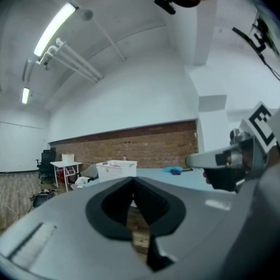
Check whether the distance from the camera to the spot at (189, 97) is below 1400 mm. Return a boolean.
true
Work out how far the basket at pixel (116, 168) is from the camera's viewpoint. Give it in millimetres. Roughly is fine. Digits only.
634
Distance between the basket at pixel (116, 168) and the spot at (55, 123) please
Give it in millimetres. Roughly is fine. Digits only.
3691
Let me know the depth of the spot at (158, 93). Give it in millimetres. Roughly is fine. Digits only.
1169
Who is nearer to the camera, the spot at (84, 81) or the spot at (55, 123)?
spot at (84, 81)
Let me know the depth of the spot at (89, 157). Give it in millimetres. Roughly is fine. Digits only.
1713
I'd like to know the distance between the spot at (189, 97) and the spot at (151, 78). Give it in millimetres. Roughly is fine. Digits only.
688
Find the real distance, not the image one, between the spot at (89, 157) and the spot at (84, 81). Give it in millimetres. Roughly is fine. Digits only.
2237
